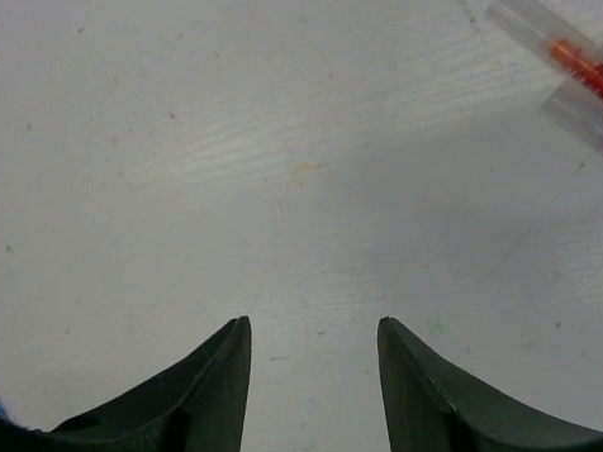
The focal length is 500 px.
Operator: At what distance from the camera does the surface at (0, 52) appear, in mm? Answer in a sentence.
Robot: Measured from the camera, the surface at (0, 52) is 308 millimeters away.
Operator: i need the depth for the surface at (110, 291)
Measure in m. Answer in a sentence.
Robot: Along the camera's viewing axis, the surface at (110, 291) is 0.319 meters out.
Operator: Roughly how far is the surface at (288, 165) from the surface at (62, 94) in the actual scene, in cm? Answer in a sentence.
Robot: The direct distance between the surface at (288, 165) and the surface at (62, 94) works out to 14.8 centimeters.
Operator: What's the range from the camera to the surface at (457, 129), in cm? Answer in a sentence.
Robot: The distance from the camera to the surface at (457, 129) is 21.9 centimeters.
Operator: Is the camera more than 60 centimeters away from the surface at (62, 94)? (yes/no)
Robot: no
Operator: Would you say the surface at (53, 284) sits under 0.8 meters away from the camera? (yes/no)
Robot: yes
